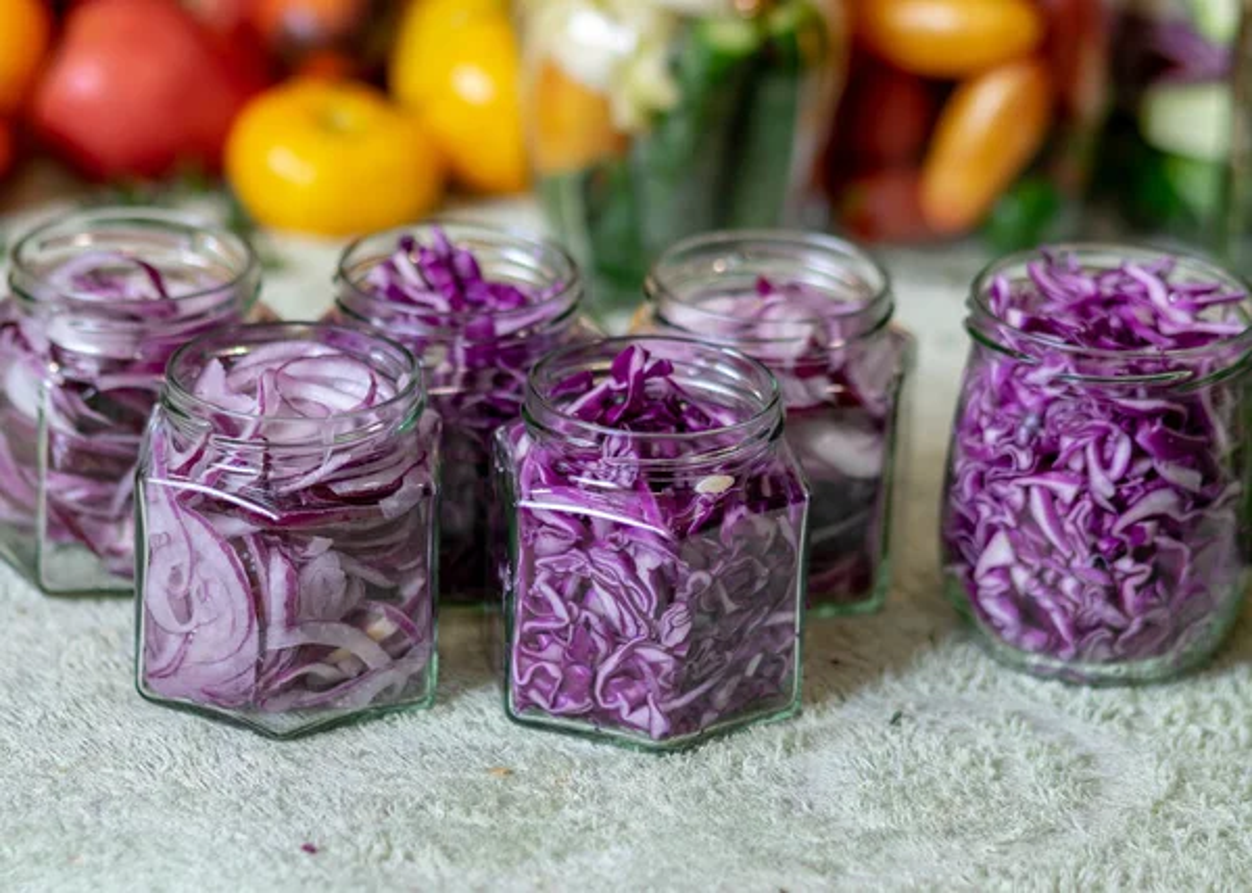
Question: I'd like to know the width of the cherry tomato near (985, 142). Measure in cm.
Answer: 3.0 cm

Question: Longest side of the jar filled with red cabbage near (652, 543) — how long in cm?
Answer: 8.9 cm

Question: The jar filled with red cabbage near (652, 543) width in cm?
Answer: 6.4 cm

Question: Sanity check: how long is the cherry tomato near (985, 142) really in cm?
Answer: 5.8 cm

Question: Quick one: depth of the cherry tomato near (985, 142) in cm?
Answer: 86.5 cm

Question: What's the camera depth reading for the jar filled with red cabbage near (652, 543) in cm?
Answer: 63.0 cm

